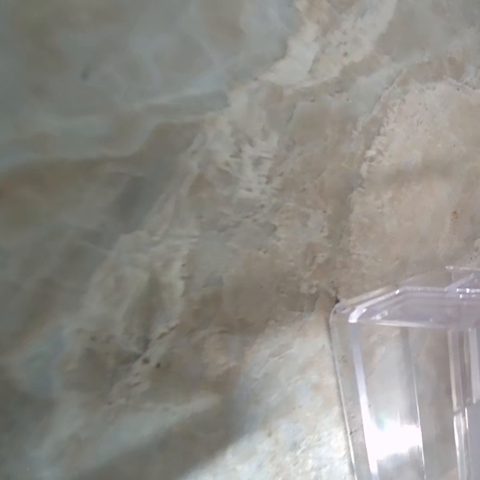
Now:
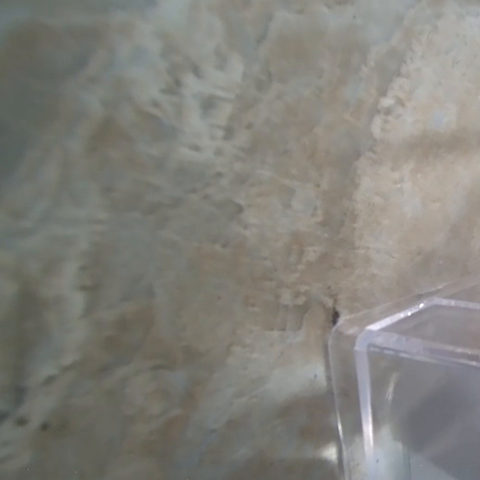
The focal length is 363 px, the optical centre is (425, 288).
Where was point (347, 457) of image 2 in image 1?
[345, 407]
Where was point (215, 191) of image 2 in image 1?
[260, 217]
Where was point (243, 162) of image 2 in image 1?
[277, 197]
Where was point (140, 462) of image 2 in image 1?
[211, 396]
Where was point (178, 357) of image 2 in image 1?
[235, 326]
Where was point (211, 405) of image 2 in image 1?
[255, 360]
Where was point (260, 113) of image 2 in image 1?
[287, 166]
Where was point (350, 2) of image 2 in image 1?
[344, 90]
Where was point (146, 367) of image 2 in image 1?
[217, 331]
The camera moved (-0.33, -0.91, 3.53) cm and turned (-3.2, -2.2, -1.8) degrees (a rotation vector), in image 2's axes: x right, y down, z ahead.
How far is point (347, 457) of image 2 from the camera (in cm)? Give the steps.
Same point in image 1: (345, 407)
Lens distortion: small, but non-square pixels can throw off triangulation
Depth ≈ 9.2 cm
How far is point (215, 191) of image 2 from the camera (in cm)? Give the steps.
Same point in image 1: (260, 217)
Lens distortion: small, but non-square pixels can throw off triangulation
Depth ≈ 6.5 cm
